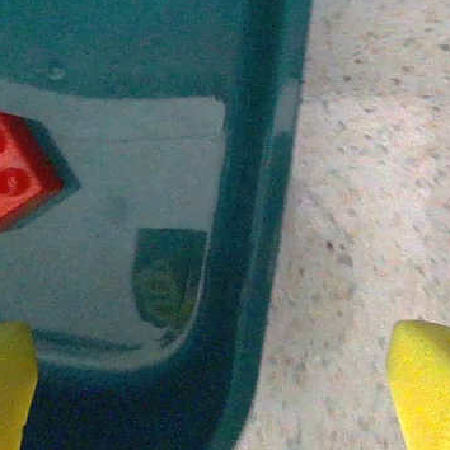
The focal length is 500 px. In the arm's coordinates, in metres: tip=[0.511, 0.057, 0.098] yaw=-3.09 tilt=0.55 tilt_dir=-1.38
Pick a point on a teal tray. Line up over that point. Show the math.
Teal tray: pixel (284, 106)
Spot straight below the gripper: (227, 284)
Gap right in the image ≈ 0.015 m
Gap up in the image ≈ 0.047 m
Image right, in the arm's axes = (cos(yaw), sin(yaw)) = (cos(-3.09), sin(-3.09)) = (-0.999, -0.052)
Image up, in the arm's axes = (-sin(yaw), cos(yaw)) = (0.052, -0.999)
Move = gap right × image right + gap up × image up = 0.015 × (-0.999, -0.052) + 0.047 × (0.052, -0.999) = (-0.013, -0.048) m
New position = tip + move = (0.511, 0.057) + (-0.013, -0.048) = (0.498, 0.009) m
Distance to move = √((-0.013)² + (-0.048)²) = 0.050 m
Lined up before the move (within 0.02 m)? 0.050 ≥ 0.02, so no
